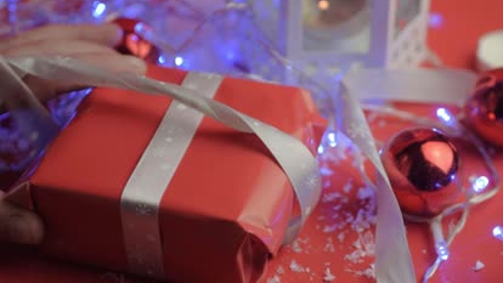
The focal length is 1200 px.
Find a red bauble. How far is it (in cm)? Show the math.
Position in the image: (422, 171)
Edge pixels: (410, 130), (436, 214)
Apparent size = sqrt((436 - 410)^2 + (214 - 130)^2) = 88 px
Actual size ≈ 3.8 cm
Depth = focal length * actual size / apparent size = 1200 * 3.8 / 88 = 51.8 cm
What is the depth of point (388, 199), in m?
0.52
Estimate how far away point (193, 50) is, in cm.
60.9
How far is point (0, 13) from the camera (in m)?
0.63
